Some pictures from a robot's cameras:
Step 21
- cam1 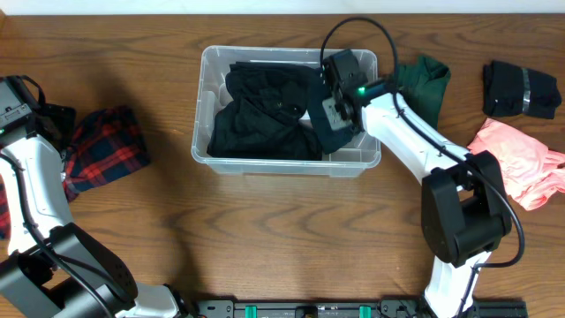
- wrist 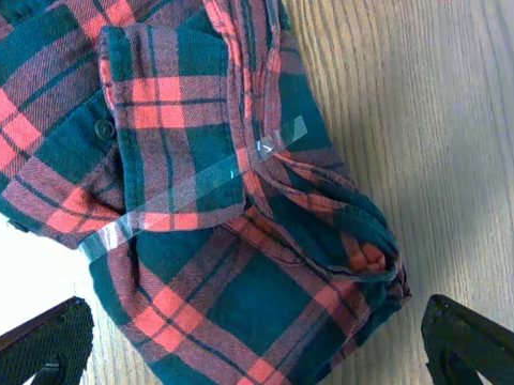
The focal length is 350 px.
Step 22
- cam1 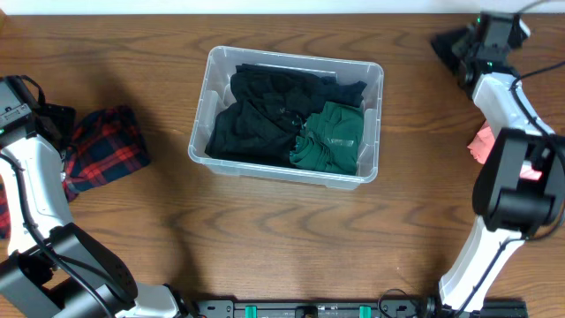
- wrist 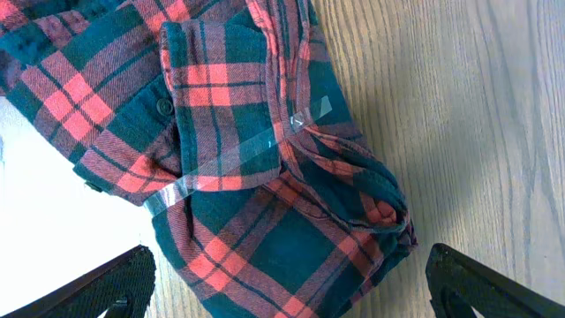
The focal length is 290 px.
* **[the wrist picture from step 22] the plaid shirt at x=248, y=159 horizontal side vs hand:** left
